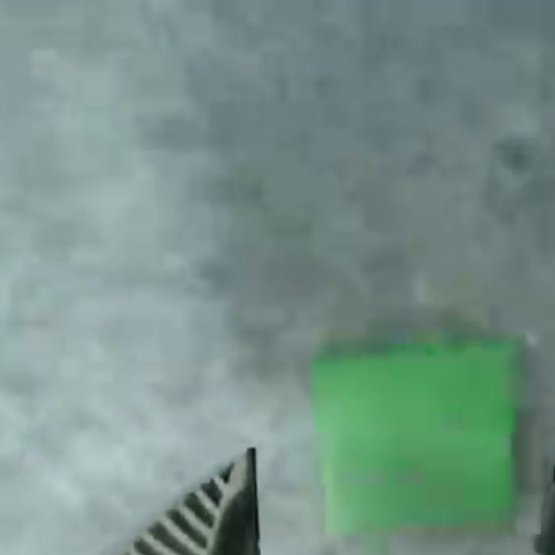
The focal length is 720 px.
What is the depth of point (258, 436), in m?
0.156
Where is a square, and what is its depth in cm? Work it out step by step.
Location: (417, 420)
Edges: (319, 441), (514, 431)
Apparent size = √((514 − 319)² + (441 − 431)²) = 195 px
True size ≈ 3.9 cm
Depth = focal length × true size ÷ apparent size = 720 × 3.9 ÷ 195 = 14.4 cm
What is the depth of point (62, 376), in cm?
15.2
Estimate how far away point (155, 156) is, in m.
0.138
